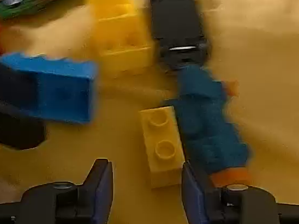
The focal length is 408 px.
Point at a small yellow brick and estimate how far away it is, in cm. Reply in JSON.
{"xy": [162, 144], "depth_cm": 17.4}
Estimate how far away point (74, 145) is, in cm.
19.1
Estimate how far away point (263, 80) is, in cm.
21.6
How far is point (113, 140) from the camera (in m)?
0.19
